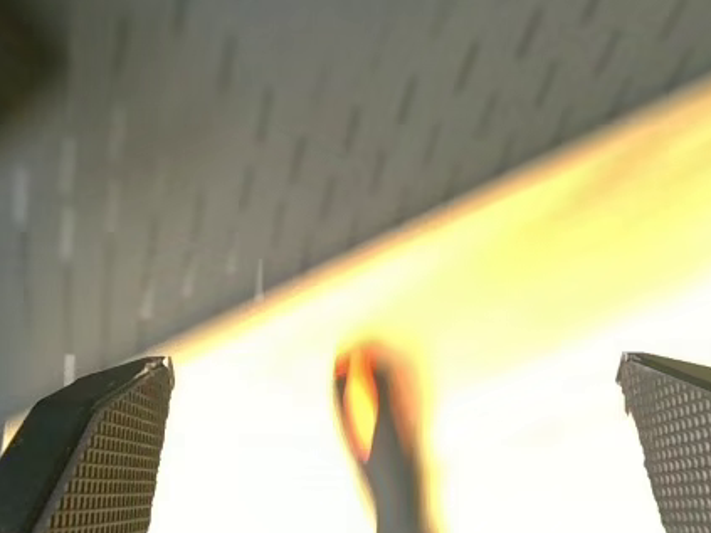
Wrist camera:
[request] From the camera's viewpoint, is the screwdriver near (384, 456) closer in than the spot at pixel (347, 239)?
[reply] Yes
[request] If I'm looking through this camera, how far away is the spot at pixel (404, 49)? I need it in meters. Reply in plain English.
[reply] From the lens, the spot at pixel (404, 49) is about 0.242 m away.
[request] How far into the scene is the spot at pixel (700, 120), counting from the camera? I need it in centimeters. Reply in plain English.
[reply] From the lens, the spot at pixel (700, 120) is about 26.9 cm away.
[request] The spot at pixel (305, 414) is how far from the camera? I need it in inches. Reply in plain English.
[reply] The estimated depth of the spot at pixel (305, 414) from the camera is 11.2 in.
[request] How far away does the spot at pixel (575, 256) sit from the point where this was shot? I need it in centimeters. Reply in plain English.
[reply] Relative to the camera, the spot at pixel (575, 256) sits at a depth of 26.4 cm.
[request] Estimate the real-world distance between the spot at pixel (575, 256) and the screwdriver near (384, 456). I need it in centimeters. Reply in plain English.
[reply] In the real scene, the spot at pixel (575, 256) and the screwdriver near (384, 456) are separated by 11.0 cm, point to point.
